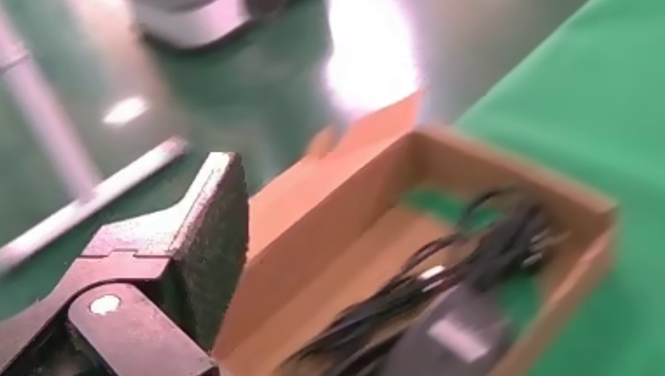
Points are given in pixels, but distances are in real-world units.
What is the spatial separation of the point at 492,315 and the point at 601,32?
1.188ft

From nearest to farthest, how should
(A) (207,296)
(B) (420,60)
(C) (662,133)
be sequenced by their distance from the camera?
(A) (207,296), (C) (662,133), (B) (420,60)

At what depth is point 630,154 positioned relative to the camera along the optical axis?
564mm

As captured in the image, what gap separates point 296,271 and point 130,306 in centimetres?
43.6

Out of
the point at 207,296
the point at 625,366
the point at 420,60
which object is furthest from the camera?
the point at 420,60

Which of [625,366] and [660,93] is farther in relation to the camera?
[660,93]

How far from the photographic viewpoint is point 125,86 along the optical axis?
84.30 inches

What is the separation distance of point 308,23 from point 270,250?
5.713ft

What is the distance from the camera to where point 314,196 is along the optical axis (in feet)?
1.823

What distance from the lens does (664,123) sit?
1.893 feet

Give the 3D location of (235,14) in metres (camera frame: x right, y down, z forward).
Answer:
(-0.264, -0.487, 2.166)

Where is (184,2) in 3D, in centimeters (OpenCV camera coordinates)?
(-38.4, -49.4, 206.6)

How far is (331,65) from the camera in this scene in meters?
2.007

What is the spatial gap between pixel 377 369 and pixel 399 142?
0.177 meters

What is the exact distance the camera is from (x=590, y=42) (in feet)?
2.203

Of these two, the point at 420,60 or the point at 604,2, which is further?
the point at 420,60

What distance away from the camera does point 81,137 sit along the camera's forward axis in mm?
2008

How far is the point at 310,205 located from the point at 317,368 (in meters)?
0.114

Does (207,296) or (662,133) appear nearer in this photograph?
(207,296)

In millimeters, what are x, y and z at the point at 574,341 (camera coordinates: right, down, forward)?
(151, 96, 465)

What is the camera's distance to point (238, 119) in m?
1.921

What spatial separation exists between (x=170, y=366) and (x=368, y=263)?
18.02 inches

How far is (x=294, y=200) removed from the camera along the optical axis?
1.866 feet
